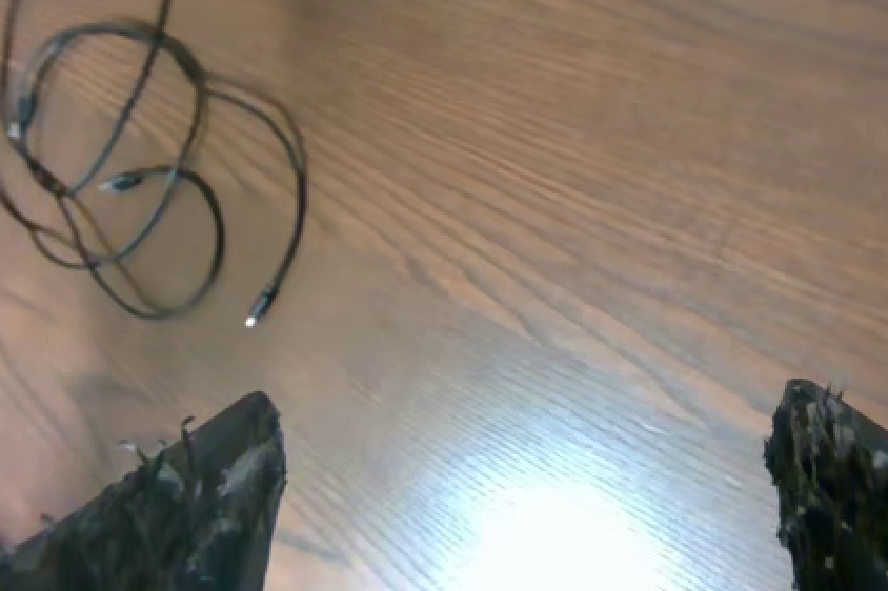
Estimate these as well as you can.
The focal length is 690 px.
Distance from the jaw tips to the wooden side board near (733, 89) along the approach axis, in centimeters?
29.1 centimeters
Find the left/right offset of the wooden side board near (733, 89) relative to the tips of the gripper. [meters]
Right by 0.119 meters
